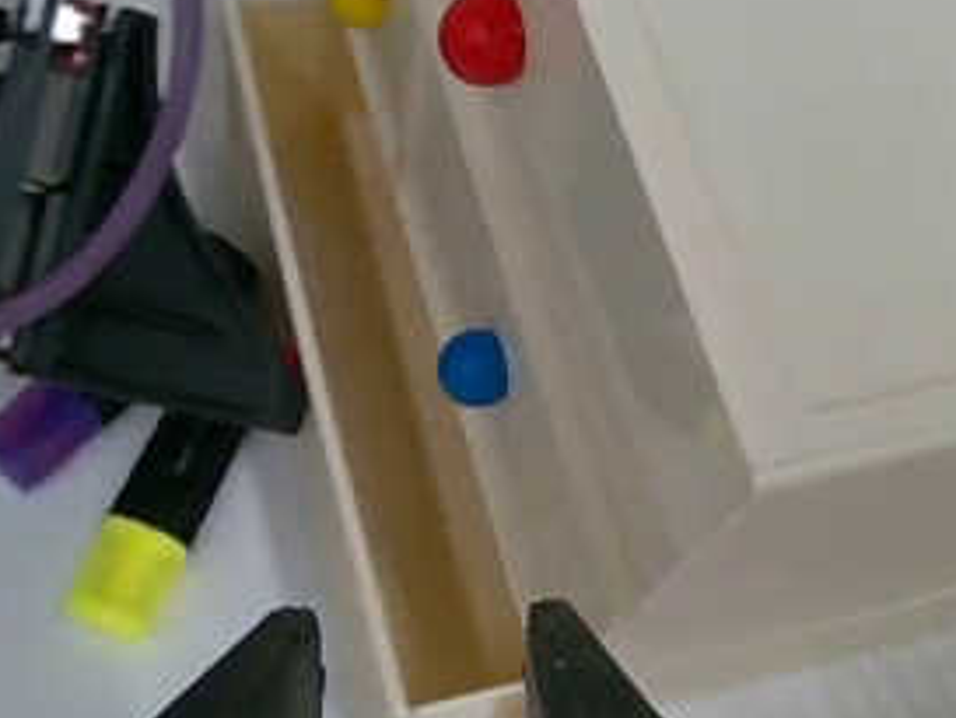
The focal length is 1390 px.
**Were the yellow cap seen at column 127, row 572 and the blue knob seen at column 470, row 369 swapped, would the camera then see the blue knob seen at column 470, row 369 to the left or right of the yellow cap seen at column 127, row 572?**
left

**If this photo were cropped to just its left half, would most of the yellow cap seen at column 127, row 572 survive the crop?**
yes

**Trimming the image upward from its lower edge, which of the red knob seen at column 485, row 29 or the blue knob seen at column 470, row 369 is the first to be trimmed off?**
the blue knob

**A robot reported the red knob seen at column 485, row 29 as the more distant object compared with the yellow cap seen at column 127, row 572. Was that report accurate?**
no

